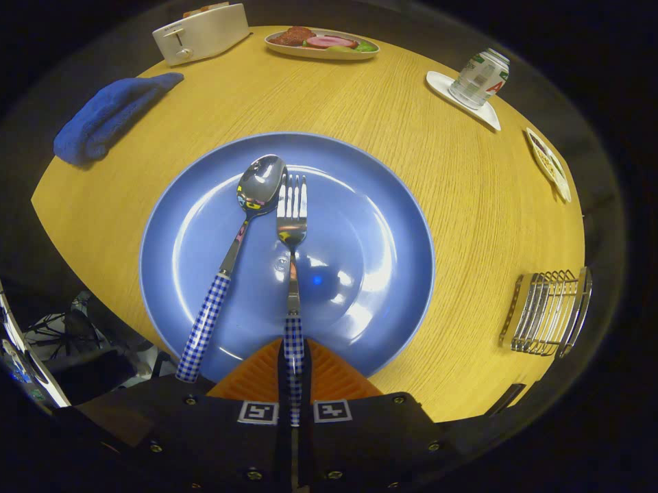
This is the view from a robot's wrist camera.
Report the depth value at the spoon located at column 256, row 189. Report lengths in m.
0.147
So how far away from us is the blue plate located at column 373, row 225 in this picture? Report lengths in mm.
169
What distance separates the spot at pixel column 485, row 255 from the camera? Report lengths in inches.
7.5
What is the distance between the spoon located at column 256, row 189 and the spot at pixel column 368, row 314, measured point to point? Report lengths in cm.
13.1
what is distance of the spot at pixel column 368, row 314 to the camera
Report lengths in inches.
6.2
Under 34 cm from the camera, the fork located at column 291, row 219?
yes
